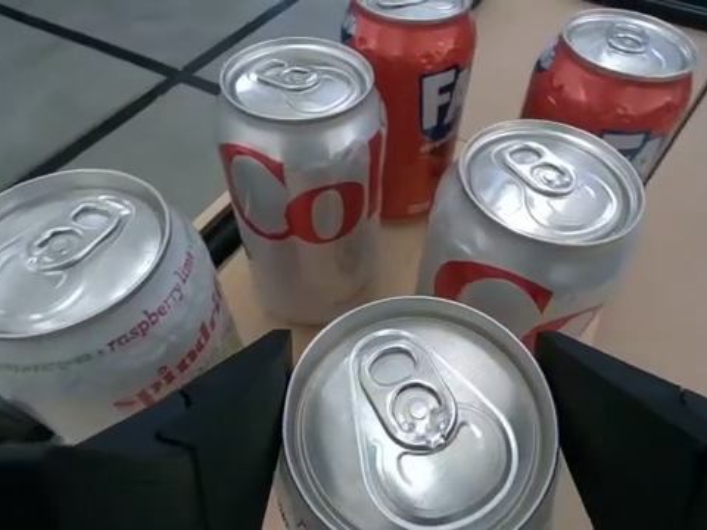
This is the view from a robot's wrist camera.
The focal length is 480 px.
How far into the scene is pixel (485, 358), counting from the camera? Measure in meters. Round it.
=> 0.10 meters.
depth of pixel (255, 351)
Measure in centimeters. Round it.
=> 9 centimeters.
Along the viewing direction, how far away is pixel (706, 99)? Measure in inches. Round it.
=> 19 inches.
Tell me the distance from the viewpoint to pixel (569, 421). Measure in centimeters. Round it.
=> 9 centimeters.
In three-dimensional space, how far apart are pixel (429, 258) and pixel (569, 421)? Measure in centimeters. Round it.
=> 8 centimeters.
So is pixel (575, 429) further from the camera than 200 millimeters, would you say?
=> No.
